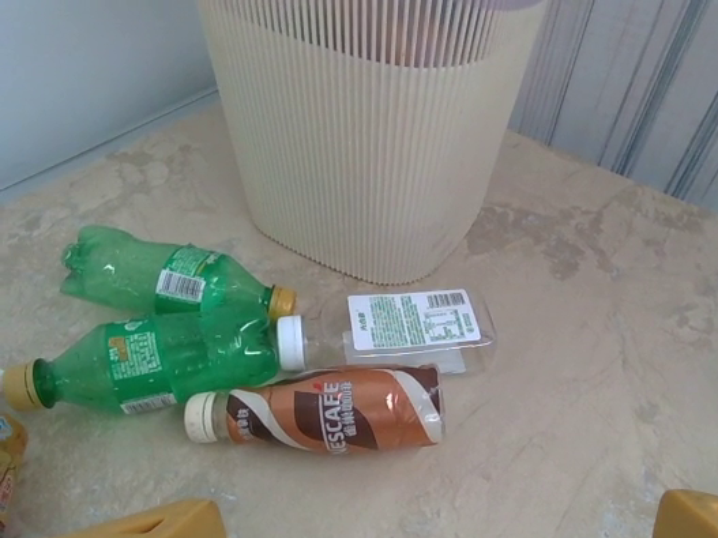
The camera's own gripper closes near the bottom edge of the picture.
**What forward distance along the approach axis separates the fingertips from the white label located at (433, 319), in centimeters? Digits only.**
28.8

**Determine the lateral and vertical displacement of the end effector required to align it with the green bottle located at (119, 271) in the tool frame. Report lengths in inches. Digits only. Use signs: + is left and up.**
[+8.8, -2.3]

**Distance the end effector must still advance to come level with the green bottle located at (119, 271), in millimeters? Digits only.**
279

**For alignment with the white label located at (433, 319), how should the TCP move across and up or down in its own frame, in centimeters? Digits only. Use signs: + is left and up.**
[+0.1, -9.9]

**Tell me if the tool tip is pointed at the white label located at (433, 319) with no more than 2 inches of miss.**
no

